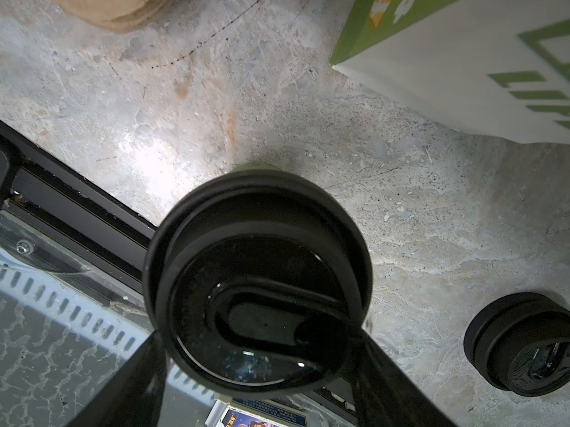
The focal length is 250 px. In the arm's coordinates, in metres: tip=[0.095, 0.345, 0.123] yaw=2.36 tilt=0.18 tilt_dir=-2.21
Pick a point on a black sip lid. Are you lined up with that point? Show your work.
Black sip lid: at (257, 282)
Where the gripper would land: (254, 343)
Gap right in the image: about 0.002 m
Gap up in the image: about 0.030 m
Image right, in the arm's axes = (cos(yaw), sin(yaw)) = (cos(2.36), sin(2.36)) = (-0.710, 0.704)
Image up, in the arm's axes = (-sin(yaw), cos(yaw)) = (-0.704, -0.710)
Move = gap right * image right + gap up * image up = 0.002 * (-0.710, 0.704) + 0.030 * (-0.704, -0.710) = (-0.023, -0.020) m
Goal = tip + move = (0.095, 0.345) + (-0.023, -0.020) = (0.072, 0.325) m
Distance to move = sqrt((-0.023)^2 + (-0.020)^2) = 0.030 m
Lined up (within 0.02 m)? 0.030 >= 0.02, so no
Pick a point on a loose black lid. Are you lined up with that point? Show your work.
Loose black lid: at (524, 343)
Where the gripper would land: (254, 343)
Gap right in the image: about 0.220 m
Gap up in the image: about -0.089 m
Image right, in the arm's axes = (cos(yaw), sin(yaw)) = (cos(2.36), sin(2.36)) = (-0.710, 0.704)
Image up, in the arm's axes = (-sin(yaw), cos(yaw)) = (-0.704, -0.710)
Move = gap right * image right + gap up * image up = 0.220 * (-0.710, 0.704) + (-0.089) * (-0.704, -0.710) = (-0.094, 0.218) m
Goal = tip + move = (0.095, 0.345) + (-0.094, 0.218) = (0.001, 0.563) m
Distance to move = sqrt((-0.094)^2 + 0.218^2) = 0.237 m
Lined up (within 0.02 m)? 0.237 >= 0.02, so no
